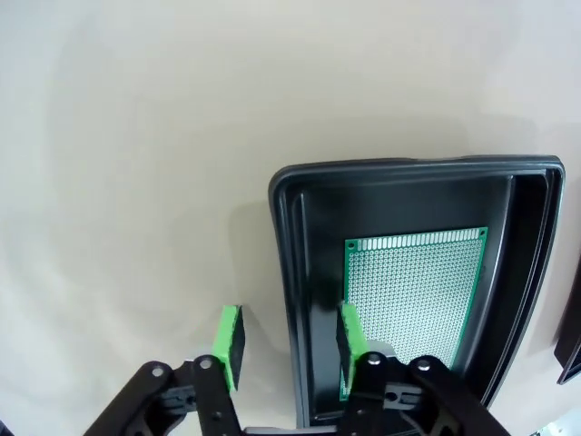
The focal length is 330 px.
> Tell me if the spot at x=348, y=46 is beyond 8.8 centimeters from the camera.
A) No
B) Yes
B
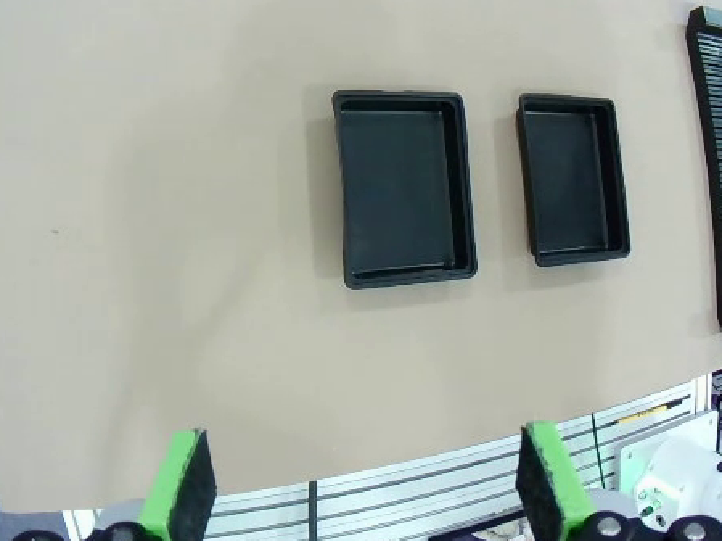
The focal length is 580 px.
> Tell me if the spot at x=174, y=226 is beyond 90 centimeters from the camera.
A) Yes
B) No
B
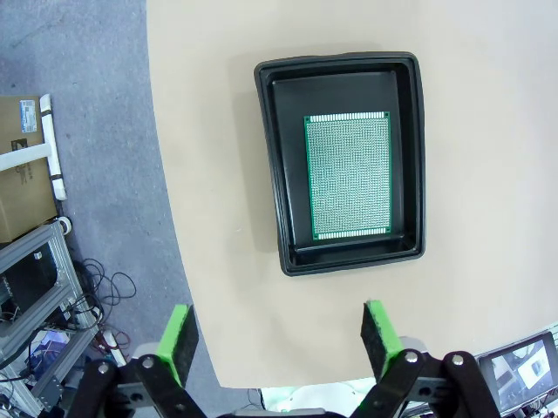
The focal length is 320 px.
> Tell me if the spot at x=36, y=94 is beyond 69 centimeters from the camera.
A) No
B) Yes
B
